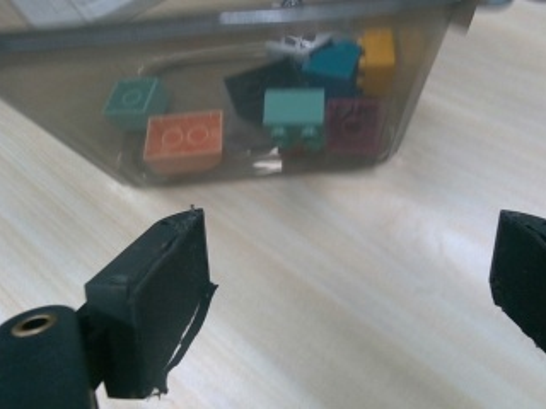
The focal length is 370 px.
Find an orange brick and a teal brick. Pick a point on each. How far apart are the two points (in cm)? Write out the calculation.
Orange brick: at (183, 147), depth ≈ 20.6 cm
Teal brick: at (137, 101), depth ≈ 16.6 cm
Offset in the image plane ≈ 1.6 cm
Depth offset = 20.6 - 16.6 = 4.0 cm
Distance = √(offset in the image plane² + depth offset²) = √(1.6² + 4.0²) = 4.3 cm
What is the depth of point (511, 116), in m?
0.255
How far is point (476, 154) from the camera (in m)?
0.243
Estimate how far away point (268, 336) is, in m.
0.200
